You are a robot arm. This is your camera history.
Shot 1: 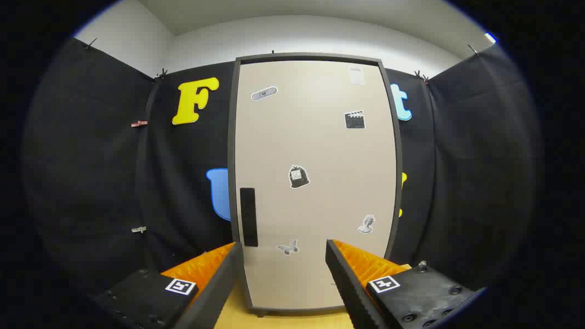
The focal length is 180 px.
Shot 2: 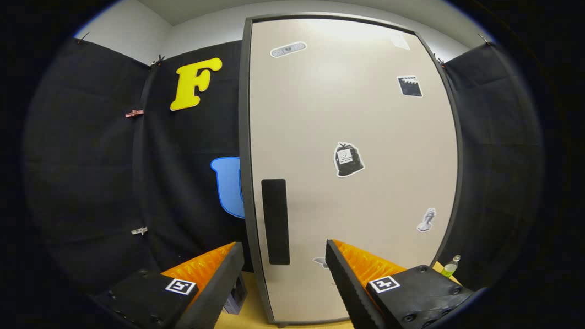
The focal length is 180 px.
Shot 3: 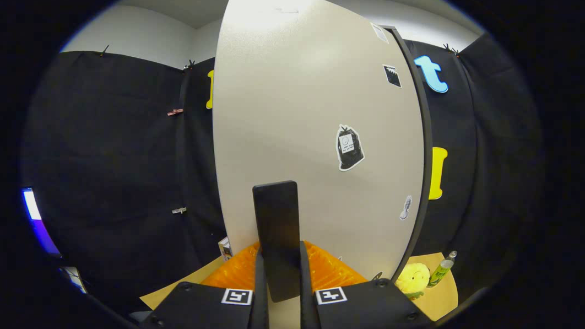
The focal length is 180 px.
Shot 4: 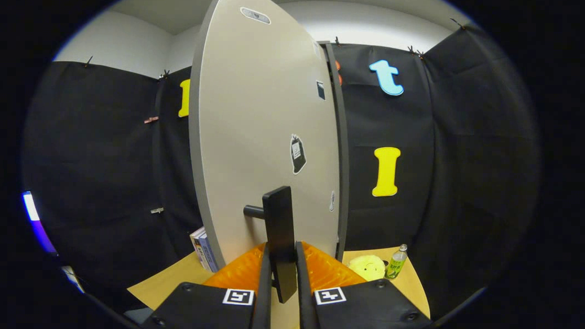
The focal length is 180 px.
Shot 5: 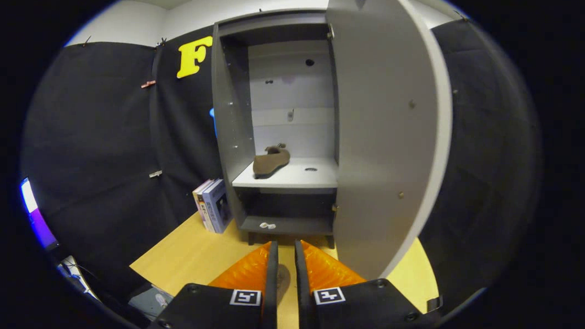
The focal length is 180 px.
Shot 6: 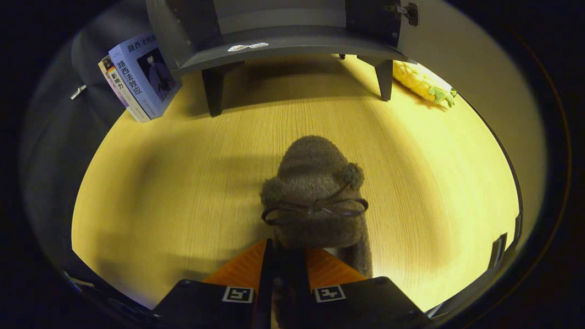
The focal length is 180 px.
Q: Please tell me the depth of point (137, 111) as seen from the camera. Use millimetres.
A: 299 millimetres.
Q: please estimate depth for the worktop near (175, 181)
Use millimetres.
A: 232 millimetres.
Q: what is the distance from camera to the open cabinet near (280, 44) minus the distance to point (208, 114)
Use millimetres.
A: -121 millimetres.
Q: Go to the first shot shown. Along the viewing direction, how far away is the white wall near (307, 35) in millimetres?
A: 913 millimetres.
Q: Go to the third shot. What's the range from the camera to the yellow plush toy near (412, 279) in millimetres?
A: 401 millimetres.
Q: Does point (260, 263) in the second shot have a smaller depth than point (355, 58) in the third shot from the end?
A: Yes.
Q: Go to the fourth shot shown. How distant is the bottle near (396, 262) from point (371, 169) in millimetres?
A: 539 millimetres.
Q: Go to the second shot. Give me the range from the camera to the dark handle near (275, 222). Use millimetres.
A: 248 millimetres.
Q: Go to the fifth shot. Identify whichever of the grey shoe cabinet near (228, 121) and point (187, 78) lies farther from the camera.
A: Point (187, 78).
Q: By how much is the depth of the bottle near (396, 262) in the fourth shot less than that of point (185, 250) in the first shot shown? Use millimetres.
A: 327 millimetres.
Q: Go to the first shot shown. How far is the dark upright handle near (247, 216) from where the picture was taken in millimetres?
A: 364 millimetres.
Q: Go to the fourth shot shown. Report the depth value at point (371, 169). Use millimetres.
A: 868 millimetres.
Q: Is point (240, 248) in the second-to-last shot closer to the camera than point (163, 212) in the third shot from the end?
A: Yes.
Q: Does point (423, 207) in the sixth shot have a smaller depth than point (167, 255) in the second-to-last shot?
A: Yes.
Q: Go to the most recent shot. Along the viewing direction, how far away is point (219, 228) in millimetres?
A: 195 millimetres.
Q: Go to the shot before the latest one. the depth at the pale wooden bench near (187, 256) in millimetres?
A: 561 millimetres.
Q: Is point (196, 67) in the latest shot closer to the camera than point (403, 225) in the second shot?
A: Yes.
